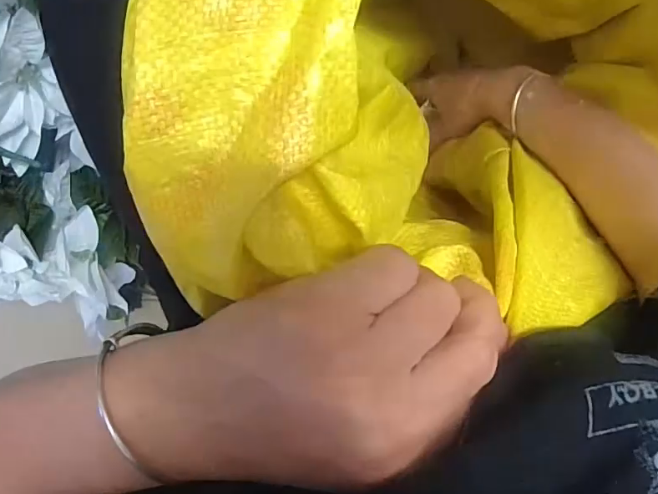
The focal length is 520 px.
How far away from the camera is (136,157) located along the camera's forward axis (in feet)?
0.47

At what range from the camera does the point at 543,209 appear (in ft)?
0.92

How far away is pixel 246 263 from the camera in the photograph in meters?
0.16

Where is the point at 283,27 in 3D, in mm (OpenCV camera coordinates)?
(-15, -65, 142)

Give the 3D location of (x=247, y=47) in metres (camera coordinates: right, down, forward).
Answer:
(-0.025, -0.057, 0.139)

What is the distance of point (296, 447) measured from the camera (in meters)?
0.14

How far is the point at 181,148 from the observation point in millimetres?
145

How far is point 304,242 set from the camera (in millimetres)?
160

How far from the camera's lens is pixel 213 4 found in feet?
0.43

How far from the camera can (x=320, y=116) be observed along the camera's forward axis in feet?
0.46

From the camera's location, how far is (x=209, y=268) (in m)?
0.16

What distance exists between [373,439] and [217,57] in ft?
0.38

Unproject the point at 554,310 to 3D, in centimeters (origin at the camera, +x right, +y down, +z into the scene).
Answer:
(10.6, 2.9, 22.6)
